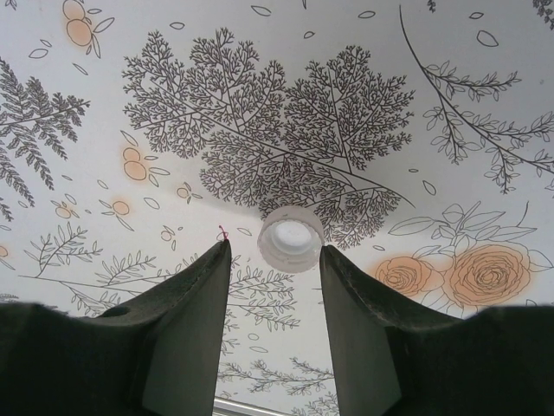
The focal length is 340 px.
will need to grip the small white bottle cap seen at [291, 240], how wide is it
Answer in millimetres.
29 millimetres

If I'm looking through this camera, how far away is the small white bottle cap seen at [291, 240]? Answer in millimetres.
151 millimetres

